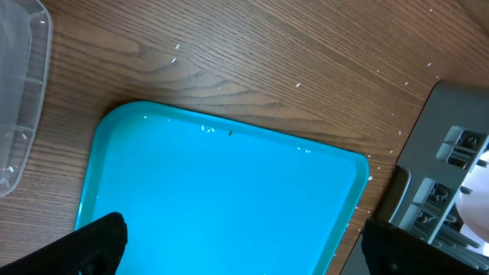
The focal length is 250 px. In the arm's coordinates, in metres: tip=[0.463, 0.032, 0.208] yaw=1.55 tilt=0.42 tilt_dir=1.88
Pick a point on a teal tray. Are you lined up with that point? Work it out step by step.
Teal tray: pixel (234, 194)
Going straight down, the gripper lands at: (172, 114)
Offset right in the image ≈ 0.076 m
Offset up in the image ≈ -0.119 m
Image right, in the arm's axes = (cos(yaw), sin(yaw)) = (cos(1.55), sin(1.55)) = (0.021, 1.000)
Image up, in the arm's axes = (-sin(yaw), cos(yaw)) = (-1.000, 0.021)
Move = offset right · image right + offset up · image up = 0.076 · (0.021, 1.000) + (-0.119) · (-1.000, 0.021) = (0.121, 0.074) m
New position = tip + move = (0.463, 0.032) + (0.121, 0.074) = (0.584, 0.106) m
Length of the move = √(0.121² + 0.074²) = 0.142 m
Lined up (within 0.02 m)? 0.142 ≥ 0.02, so no
